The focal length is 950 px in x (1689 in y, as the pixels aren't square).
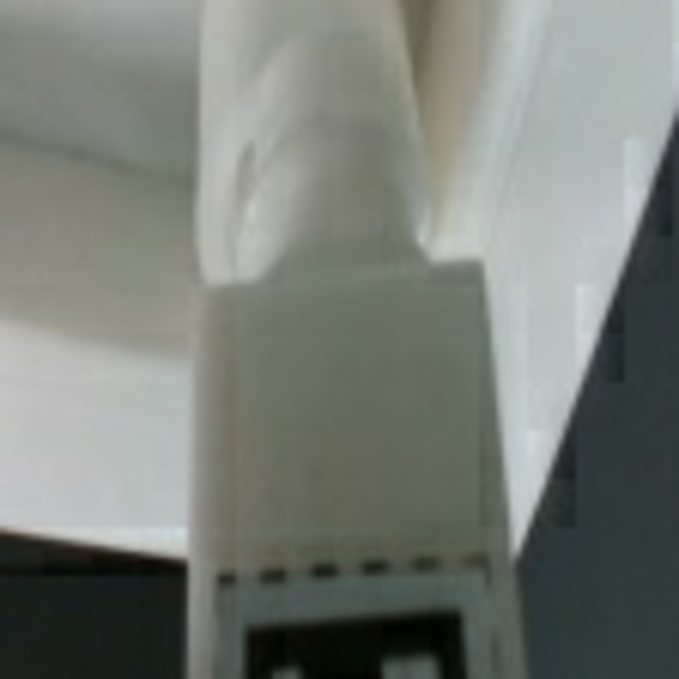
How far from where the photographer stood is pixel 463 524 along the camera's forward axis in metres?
0.081

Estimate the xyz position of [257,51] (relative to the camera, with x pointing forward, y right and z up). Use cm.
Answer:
(12.7, -1.1, 2.2)

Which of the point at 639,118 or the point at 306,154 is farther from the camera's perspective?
the point at 639,118

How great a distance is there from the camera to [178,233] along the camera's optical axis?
0.492 ft

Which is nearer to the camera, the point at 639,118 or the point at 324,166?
the point at 324,166

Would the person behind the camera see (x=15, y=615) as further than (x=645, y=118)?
Yes

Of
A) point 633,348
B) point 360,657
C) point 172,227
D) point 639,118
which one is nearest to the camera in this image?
point 360,657

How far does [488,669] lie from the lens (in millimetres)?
78

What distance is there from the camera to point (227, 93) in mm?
128

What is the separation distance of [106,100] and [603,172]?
7.5 centimetres

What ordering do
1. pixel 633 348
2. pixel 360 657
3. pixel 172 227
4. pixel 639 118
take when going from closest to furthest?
pixel 360 657 < pixel 639 118 < pixel 172 227 < pixel 633 348

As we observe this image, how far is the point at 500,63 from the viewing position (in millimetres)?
125

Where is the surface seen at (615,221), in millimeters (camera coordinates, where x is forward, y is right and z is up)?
(134, 38, 9)

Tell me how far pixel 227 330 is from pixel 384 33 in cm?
5.3

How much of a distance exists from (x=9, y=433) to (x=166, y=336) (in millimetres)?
25

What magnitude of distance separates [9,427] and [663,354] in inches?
4.82

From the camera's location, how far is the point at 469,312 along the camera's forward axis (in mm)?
85

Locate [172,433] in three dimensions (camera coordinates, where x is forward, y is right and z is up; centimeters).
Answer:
(14.4, -2.5, -0.8)

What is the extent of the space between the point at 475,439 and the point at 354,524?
0.037 ft

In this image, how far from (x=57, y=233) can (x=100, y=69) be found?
0.016 m

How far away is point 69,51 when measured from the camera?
0.145m

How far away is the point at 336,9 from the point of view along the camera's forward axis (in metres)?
0.122

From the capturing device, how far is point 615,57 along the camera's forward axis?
0.124 metres
